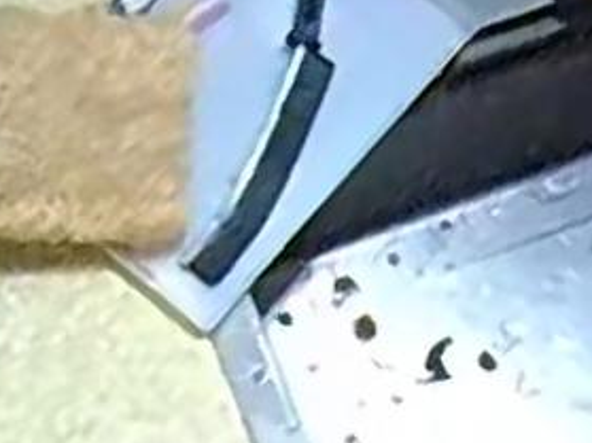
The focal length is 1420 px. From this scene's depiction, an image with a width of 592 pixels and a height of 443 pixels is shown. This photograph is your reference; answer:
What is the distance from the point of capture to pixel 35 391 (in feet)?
1.971

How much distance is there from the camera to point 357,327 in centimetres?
82.5

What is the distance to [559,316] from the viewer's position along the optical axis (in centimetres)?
83.2

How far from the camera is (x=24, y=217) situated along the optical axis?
57.1 centimetres

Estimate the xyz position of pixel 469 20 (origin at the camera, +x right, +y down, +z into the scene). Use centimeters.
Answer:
(8.3, -9.6, 67.3)

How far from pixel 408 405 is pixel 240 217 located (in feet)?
0.760

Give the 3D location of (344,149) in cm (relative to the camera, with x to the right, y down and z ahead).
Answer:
(2.2, -3.3, 64.9)

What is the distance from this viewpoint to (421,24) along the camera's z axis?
0.666 meters

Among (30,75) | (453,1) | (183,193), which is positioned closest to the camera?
(30,75)

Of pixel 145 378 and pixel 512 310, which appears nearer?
pixel 145 378

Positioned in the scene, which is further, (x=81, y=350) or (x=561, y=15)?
(x=561, y=15)

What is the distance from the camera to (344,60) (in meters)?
0.654

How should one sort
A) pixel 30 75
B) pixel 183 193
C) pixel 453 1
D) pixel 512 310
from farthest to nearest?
pixel 512 310 → pixel 453 1 → pixel 183 193 → pixel 30 75

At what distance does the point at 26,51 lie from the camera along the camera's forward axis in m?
0.555

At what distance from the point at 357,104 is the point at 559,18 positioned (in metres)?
0.110

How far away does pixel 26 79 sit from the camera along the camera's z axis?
1.819 ft

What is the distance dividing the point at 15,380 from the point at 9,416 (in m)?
0.016

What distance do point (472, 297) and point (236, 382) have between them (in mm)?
260

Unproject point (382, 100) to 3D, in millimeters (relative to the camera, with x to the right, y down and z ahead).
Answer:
(40, -56, 655)

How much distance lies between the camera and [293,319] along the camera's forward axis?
825mm

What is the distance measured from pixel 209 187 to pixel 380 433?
9.47 inches

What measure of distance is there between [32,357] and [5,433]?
34mm

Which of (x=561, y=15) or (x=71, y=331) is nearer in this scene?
(x=71, y=331)
